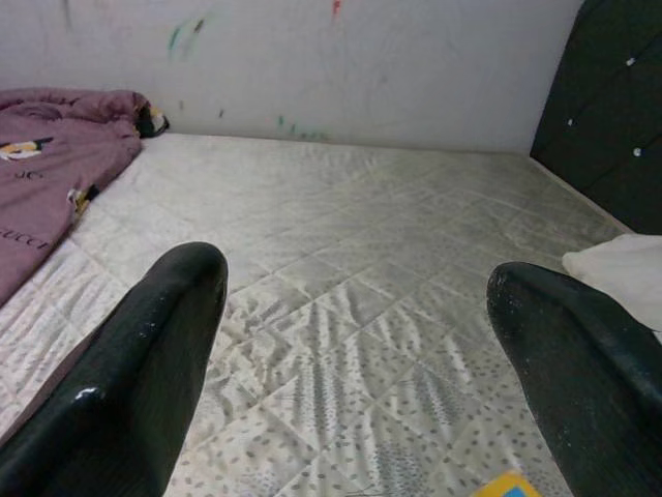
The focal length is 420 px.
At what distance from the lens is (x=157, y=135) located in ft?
4.077

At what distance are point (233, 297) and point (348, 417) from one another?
0.890ft

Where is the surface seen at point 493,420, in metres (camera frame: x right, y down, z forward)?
(0.195, 0.213, 0.516)

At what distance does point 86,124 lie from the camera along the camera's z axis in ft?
3.723

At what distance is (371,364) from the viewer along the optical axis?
574 millimetres

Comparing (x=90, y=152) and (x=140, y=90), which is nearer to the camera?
(x=90, y=152)

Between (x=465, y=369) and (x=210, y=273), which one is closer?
(x=210, y=273)

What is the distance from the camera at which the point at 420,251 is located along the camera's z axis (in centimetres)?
84.3

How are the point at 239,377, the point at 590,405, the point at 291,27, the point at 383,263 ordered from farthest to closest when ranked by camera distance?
the point at 291,27
the point at 383,263
the point at 239,377
the point at 590,405

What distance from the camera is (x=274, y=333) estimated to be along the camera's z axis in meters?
0.607

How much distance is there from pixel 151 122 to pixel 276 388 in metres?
0.991

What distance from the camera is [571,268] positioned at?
0.773m

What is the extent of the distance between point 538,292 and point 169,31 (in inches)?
53.10

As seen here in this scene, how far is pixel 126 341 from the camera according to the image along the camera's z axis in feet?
0.206

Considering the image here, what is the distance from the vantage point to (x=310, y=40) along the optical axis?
3.996 ft

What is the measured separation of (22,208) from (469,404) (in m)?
0.835

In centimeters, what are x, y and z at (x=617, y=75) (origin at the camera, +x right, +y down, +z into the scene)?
(71.1, -43.6, 106.1)

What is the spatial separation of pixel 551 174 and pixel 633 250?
2.065 feet

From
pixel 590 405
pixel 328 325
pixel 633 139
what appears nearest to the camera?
pixel 590 405

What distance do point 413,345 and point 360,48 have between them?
3.161 ft

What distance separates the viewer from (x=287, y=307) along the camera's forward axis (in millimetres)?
658

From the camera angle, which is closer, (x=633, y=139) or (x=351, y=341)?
(x=351, y=341)

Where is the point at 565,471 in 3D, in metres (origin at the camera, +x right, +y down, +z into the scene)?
(0.040, 0.039, 0.074)
